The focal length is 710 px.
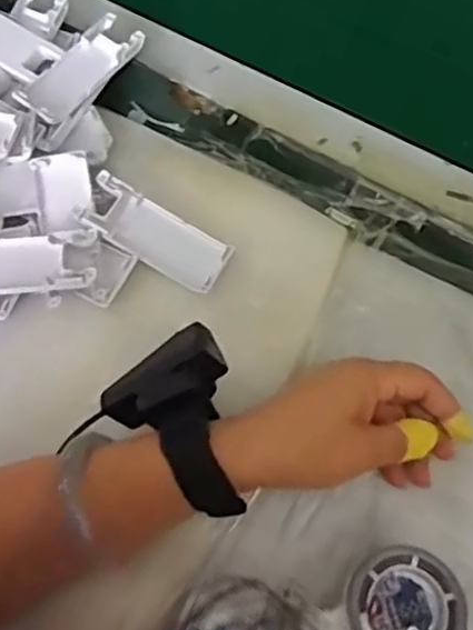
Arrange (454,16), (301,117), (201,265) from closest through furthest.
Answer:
(201,265)
(301,117)
(454,16)

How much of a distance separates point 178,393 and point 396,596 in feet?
0.497

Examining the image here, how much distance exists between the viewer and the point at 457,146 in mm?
836

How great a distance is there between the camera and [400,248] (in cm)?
48.6

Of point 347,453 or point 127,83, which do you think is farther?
point 127,83

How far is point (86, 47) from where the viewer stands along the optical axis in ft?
1.715

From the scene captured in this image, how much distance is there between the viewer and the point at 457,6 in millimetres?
768

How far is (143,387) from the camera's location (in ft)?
1.335

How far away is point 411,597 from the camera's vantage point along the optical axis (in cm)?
38.1

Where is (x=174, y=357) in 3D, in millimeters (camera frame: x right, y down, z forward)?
(-35, 23, 408)

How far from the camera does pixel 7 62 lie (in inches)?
20.51

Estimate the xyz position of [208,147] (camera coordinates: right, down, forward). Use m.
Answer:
(-0.020, -0.125, 0.517)

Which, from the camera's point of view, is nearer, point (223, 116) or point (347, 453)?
point (347, 453)

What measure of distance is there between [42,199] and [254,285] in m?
0.157

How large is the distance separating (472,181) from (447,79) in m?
0.368

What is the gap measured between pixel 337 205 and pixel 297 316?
0.090 meters

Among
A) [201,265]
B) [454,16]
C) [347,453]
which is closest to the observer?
[347,453]

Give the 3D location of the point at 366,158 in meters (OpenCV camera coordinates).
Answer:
(0.096, -0.116, 0.511)

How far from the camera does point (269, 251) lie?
1.583 ft

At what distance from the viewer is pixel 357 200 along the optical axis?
0.501 meters

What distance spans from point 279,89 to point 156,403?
268 millimetres

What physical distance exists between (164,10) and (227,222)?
0.357m
